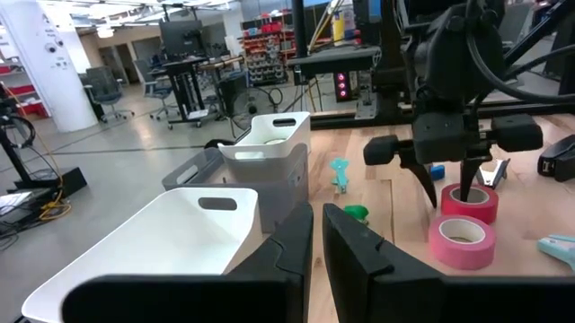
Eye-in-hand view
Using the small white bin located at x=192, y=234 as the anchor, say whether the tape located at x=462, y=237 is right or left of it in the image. right
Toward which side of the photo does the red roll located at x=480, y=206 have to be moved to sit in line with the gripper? left
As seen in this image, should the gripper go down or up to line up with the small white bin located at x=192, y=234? down
